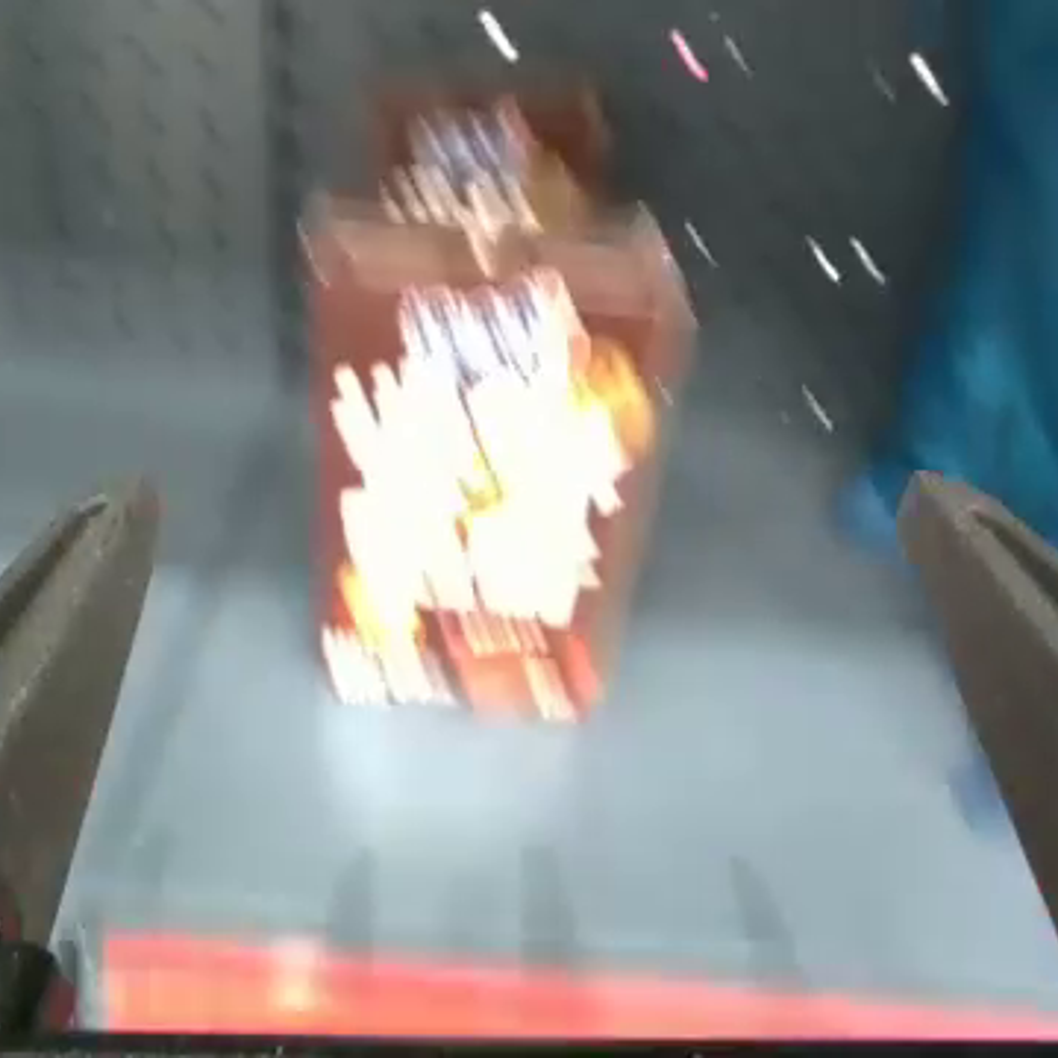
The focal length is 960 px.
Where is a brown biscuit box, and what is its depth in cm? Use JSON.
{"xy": [504, 339], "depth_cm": 24.0}
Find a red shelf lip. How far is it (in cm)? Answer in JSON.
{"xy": [183, 983], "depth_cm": 24.5}
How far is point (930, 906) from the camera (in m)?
0.280
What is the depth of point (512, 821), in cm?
29.2
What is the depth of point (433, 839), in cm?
28.4
